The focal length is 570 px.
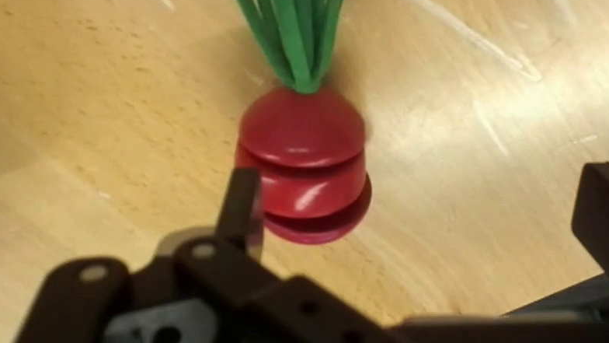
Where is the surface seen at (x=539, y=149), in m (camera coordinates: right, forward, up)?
(0.100, 0.238, 0.009)

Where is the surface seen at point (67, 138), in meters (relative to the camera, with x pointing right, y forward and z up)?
(-0.106, 0.263, 0.015)

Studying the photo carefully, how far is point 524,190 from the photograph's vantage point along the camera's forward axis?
0.251 meters

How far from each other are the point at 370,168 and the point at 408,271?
0.067 m

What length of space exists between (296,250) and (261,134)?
4.01 inches

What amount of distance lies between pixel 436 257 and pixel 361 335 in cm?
20.8

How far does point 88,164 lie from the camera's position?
0.271m

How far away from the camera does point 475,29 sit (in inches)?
8.33

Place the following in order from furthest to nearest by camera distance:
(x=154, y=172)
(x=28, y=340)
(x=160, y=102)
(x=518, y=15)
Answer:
(x=154, y=172) > (x=160, y=102) > (x=518, y=15) > (x=28, y=340)

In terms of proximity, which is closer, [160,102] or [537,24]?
[537,24]

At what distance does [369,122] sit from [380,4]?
51 mm

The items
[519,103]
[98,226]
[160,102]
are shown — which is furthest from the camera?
[98,226]

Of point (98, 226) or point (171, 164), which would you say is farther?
point (98, 226)

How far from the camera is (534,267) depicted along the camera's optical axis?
0.276 meters

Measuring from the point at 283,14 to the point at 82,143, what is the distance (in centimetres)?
13.1

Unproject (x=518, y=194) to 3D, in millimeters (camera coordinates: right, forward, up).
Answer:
(96, 252, -11)

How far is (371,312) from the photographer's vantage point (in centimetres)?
30.8

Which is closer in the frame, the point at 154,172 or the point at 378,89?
the point at 378,89

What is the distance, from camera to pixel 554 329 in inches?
3.55

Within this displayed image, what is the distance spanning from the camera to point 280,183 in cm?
20.1

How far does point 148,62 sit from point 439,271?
0.170 metres

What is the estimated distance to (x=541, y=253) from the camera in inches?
10.67

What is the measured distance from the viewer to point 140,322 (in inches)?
4.03
